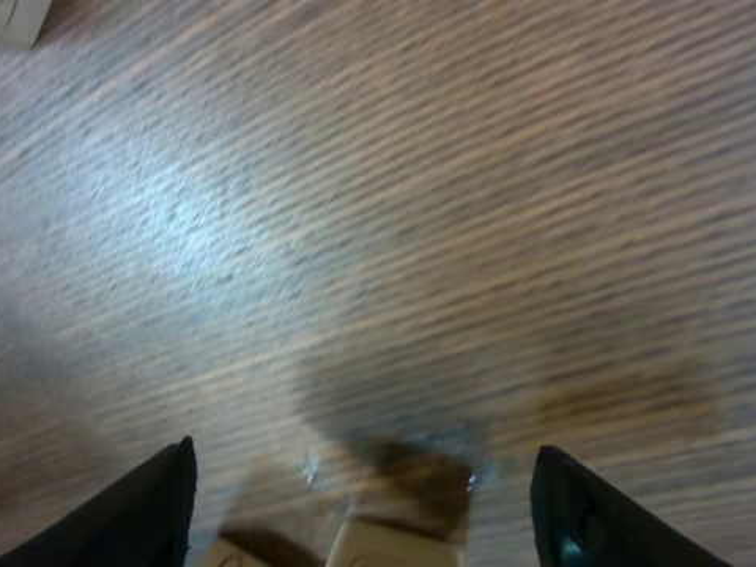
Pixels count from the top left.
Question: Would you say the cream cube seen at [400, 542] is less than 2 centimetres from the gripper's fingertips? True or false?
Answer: false

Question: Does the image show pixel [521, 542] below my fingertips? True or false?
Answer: true

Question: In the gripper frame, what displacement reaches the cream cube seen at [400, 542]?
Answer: 0.9 centimetres to the right / 3.3 centimetres down / 1.1 centimetres forward

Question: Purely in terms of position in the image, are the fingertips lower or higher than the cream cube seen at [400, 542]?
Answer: higher

